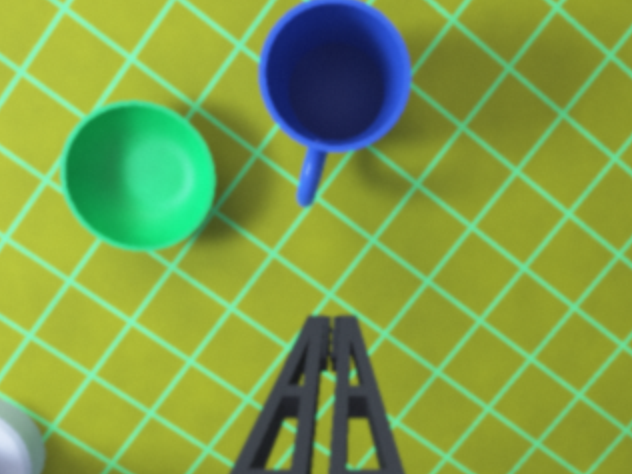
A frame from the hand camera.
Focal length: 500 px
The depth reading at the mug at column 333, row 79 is 33.2 centimeters.
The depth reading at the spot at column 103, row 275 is 37.4 centimeters.
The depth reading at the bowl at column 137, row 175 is 35.3 centimeters.
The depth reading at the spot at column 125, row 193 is 35.6 centimeters.
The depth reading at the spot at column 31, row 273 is 37.6 centimeters.
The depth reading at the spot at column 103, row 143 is 34.1 centimeters.
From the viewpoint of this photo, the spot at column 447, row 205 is 35.1 centimeters away.
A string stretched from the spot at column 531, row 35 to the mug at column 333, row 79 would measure 14.1 centimeters.
